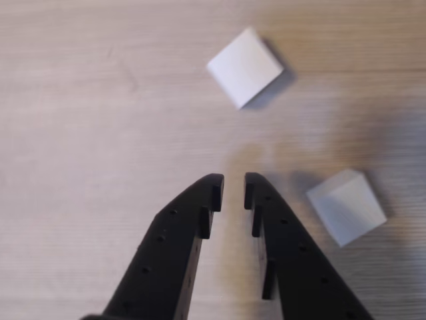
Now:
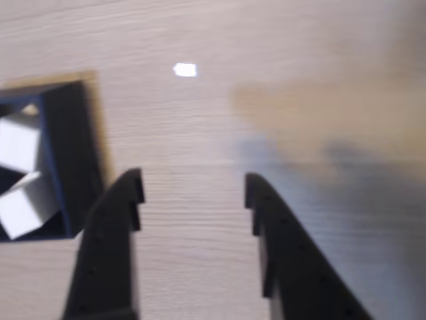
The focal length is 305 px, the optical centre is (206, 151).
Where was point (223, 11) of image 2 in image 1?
[107, 91]
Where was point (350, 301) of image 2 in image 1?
on the gripper
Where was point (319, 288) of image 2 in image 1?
on the gripper
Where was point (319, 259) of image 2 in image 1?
on the gripper
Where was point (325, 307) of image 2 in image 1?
on the gripper
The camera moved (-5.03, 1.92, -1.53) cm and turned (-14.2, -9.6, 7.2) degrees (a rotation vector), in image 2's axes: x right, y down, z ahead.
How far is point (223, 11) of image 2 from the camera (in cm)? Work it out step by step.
Match in image 1: (107, 91)
Lens distortion: too large to triangulate
Depth by eye ≈ 18.8 cm
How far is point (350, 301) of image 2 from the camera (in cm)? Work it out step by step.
Match in image 1: it moves with the camera, so can't triangulate
Depth by eye ≈ 6.1 cm
